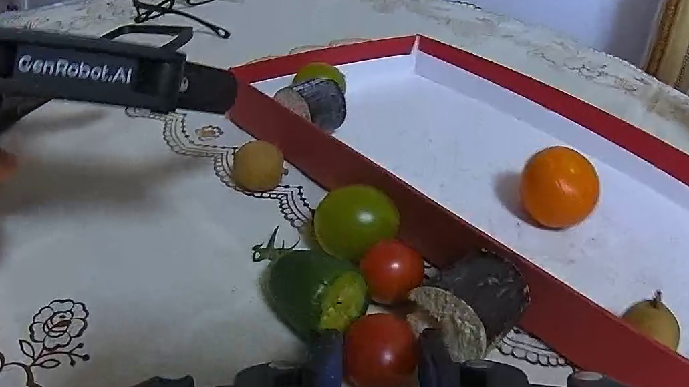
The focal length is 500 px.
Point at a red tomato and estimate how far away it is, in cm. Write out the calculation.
Pixel: (391, 270)
Endpoints: (382, 240), (405, 298)
Apparent size = sqrt((405 - 382)^2 + (298 - 240)^2) = 62 px
Real size ≈ 2.4 cm
Distance from the camera = focal length * real size / apparent size = 500 * 2.4 / 62 = 19.4 cm
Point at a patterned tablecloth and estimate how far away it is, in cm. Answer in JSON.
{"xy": [105, 205], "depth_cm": 22.2}
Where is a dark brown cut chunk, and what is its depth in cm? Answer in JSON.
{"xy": [468, 305], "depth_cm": 16.1}
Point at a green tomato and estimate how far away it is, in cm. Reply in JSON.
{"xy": [356, 221], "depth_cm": 20.0}
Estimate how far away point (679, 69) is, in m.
0.753
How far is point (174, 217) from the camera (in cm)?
22.4
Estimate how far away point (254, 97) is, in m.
0.272
